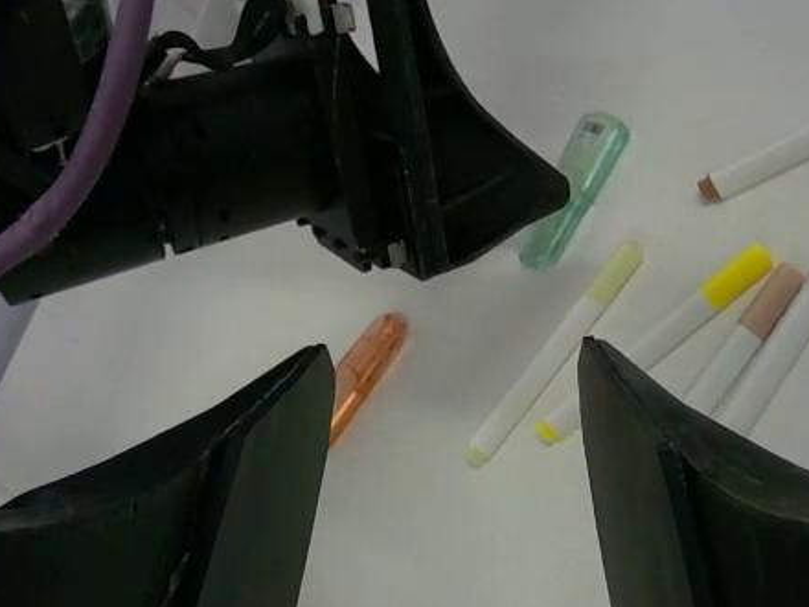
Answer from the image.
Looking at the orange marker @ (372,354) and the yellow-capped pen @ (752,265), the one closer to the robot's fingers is the yellow-capped pen.
